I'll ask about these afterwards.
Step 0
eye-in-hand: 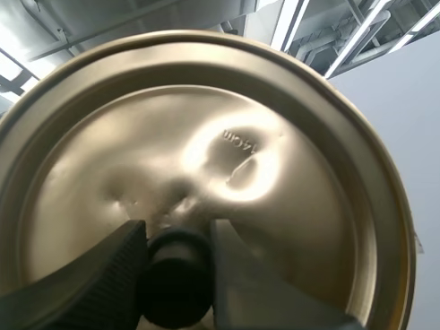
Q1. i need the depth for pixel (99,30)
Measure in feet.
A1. 7.0 ft

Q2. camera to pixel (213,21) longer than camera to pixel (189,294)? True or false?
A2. true

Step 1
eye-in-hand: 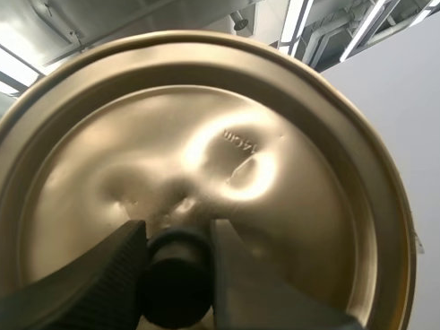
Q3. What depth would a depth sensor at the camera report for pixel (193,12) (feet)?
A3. 7.2 ft

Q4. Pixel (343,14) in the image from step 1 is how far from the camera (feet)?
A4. 10.6 ft

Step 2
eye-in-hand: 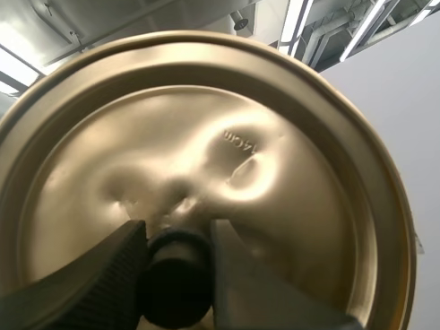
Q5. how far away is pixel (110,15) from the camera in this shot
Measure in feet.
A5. 6.6 ft

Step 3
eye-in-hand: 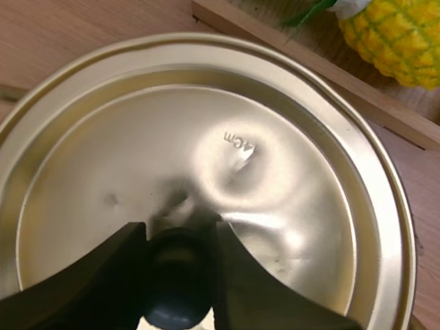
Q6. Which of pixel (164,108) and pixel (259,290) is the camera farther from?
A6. pixel (164,108)

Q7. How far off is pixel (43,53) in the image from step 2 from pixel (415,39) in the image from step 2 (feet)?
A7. 6.9 ft

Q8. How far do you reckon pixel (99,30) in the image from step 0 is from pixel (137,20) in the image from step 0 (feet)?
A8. 0.8 ft

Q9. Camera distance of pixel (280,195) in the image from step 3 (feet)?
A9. 0.5 ft

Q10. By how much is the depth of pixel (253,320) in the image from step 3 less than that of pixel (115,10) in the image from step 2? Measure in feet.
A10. 6.3 ft

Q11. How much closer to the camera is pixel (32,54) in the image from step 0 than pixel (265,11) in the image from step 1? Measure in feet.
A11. 2.1 ft

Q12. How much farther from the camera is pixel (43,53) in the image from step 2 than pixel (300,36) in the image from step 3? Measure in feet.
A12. 6.2 ft

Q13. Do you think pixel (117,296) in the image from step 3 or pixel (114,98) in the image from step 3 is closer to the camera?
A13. pixel (117,296) in the image from step 3

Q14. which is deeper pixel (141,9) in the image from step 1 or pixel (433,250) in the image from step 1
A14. pixel (141,9) in the image from step 1

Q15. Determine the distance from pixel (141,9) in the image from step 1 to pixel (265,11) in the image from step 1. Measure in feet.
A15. 3.8 ft

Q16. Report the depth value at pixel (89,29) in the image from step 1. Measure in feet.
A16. 6.7 ft

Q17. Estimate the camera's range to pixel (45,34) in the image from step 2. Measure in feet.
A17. 6.4 ft

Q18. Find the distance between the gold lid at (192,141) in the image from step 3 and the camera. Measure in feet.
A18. 0.4 ft

